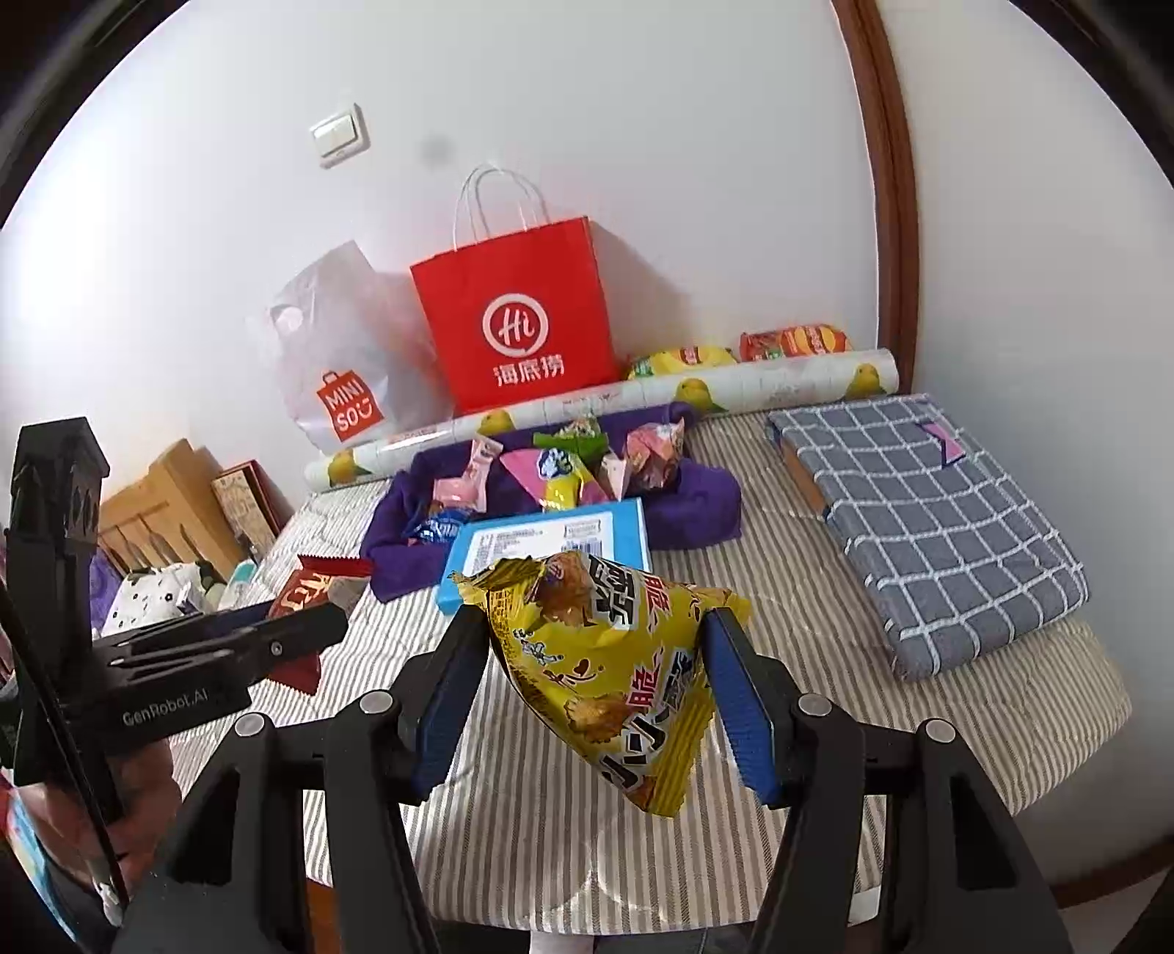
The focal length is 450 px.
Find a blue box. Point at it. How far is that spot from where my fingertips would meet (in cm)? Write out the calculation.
Where the fingertips would meet: pixel (599, 623), depth ≈ 12.9 cm
Blue box: pixel (609, 531), depth ≈ 32.8 cm
Ahead = object depth - fingertip depth = 32.8 - 12.9 = 19.9 cm
Right of the fingertips ≈ 0.9 cm
Down from the fingertips ≈ -1.3 cm
Total distance = √(ahead² + right² + down²) = √(19.9² + 0.9² + (-1.3)²) = 20.0 cm
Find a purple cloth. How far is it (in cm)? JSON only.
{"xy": [698, 511], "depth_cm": 36.8}
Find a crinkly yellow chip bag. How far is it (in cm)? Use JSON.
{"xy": [596, 641], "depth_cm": 10.1}
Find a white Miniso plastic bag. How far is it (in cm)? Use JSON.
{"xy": [352, 362], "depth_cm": 52.0}
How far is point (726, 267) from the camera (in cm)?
58.2
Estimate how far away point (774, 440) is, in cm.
48.4
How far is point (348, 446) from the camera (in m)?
0.590
